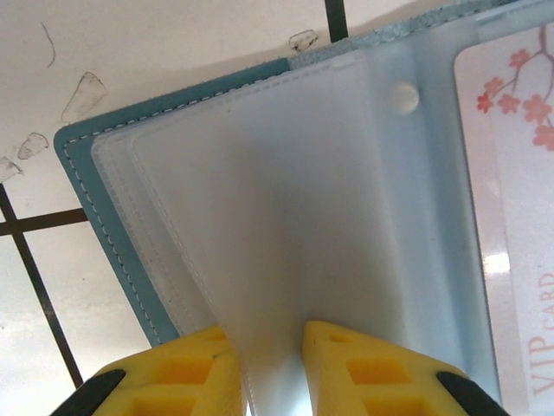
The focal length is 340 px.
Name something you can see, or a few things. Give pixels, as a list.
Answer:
- clear pocket page [286, 199]

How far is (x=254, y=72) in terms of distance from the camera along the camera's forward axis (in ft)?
0.26

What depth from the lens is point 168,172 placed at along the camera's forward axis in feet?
0.25

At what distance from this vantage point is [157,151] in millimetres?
77

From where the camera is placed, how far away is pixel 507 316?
3.38 inches

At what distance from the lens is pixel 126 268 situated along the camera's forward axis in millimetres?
87

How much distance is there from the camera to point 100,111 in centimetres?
8.7

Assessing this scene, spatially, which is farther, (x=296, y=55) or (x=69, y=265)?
(x=69, y=265)

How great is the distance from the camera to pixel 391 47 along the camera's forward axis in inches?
2.89

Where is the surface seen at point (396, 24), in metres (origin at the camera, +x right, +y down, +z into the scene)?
(0.026, -0.040, 0.074)

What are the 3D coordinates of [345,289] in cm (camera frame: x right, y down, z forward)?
(1.8, 2.0, 8.5)

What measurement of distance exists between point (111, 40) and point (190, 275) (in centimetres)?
6.0

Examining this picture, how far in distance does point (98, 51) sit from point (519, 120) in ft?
0.32

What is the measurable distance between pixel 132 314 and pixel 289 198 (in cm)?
6.3

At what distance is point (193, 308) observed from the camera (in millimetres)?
86

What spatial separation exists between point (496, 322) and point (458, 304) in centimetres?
1.1

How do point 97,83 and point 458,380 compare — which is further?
point 97,83
